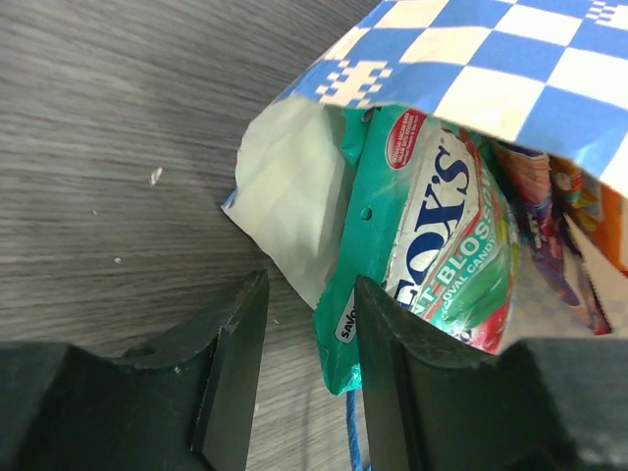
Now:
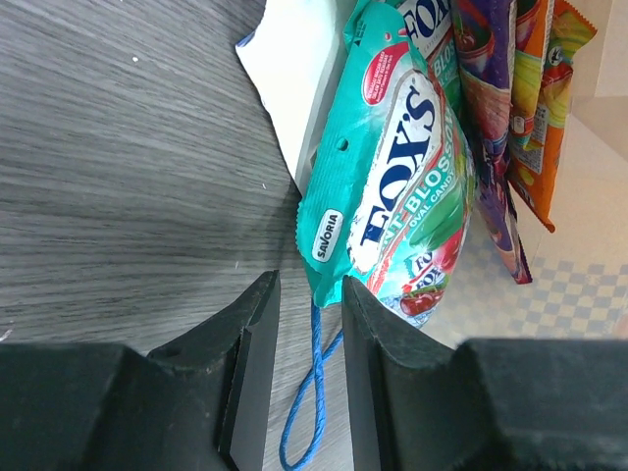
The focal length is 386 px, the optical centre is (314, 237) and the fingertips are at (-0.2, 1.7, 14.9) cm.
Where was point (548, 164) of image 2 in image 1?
[609, 211]
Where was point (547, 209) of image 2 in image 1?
[617, 255]
